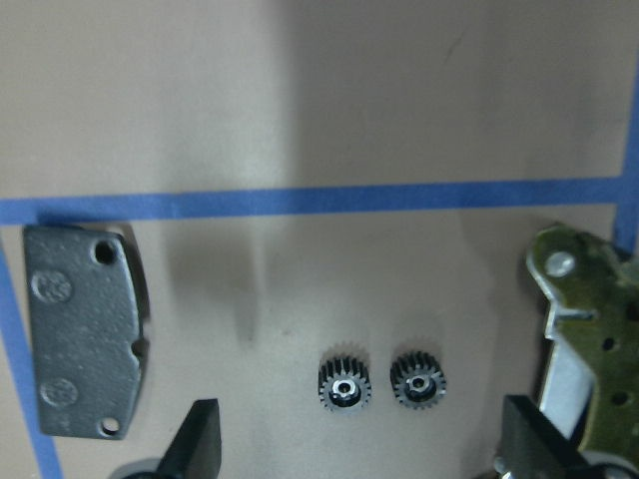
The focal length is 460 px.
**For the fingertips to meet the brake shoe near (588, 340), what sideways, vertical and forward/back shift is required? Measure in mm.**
Right: 87 mm, up: 19 mm, forward: 16 mm

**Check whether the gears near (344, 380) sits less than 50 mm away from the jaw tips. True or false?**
True

